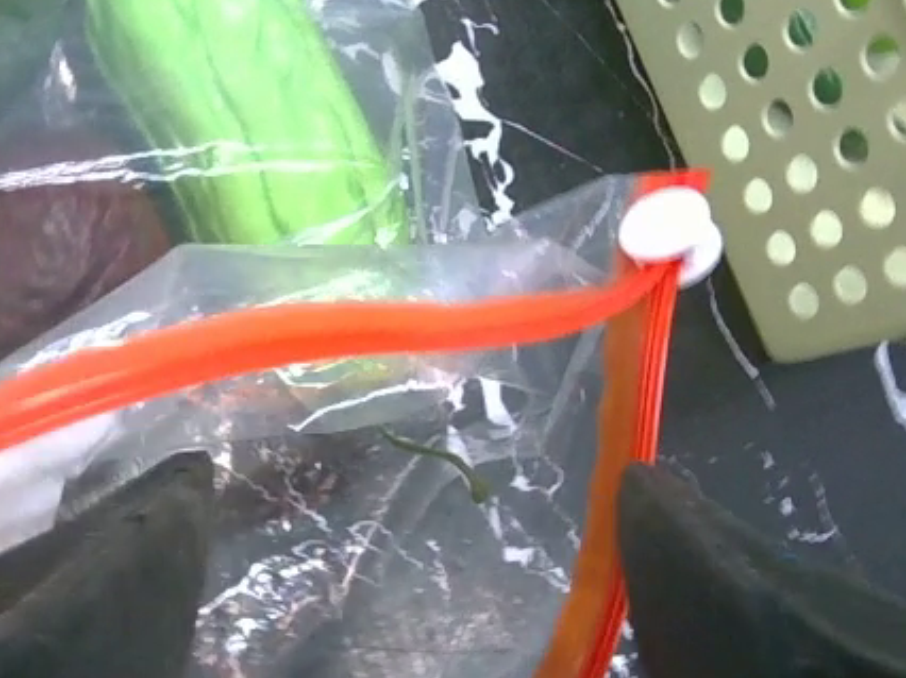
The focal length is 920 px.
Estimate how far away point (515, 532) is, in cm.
21.6
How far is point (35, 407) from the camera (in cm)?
10.5
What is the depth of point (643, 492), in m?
0.13
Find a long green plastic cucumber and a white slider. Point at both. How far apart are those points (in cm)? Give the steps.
Long green plastic cucumber: at (213, 54), depth: about 16.3 cm
White slider: at (664, 230), depth: about 13.7 cm
Offset in the image plane: about 8.1 cm
Depth offset = 16.3 - 13.7 = 2.6 cm
Straight-line distance = sqrt(offset in the image plane^2 + depth offset^2) = sqrt(8.1^2 + 2.6^2) = 8.5 cm
